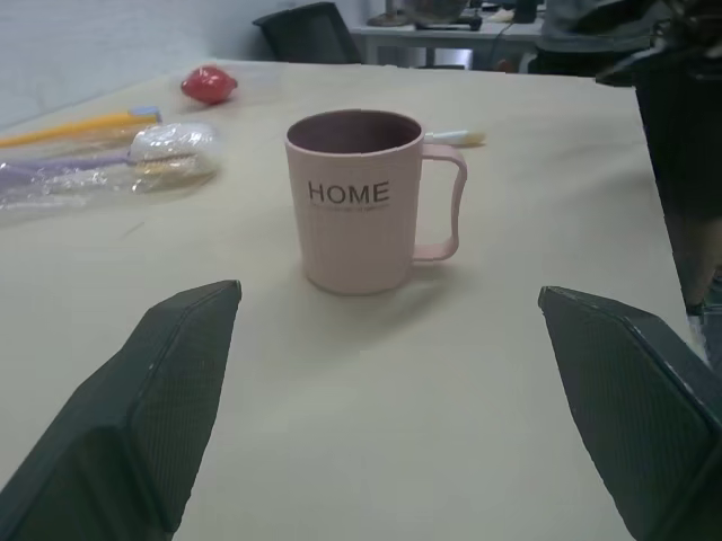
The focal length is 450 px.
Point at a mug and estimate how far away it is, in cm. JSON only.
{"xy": [354, 160], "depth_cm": 22.2}
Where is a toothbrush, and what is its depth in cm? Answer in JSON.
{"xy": [141, 115], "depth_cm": 54.0}
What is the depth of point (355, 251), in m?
0.26
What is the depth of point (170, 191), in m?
0.40
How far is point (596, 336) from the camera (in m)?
0.08
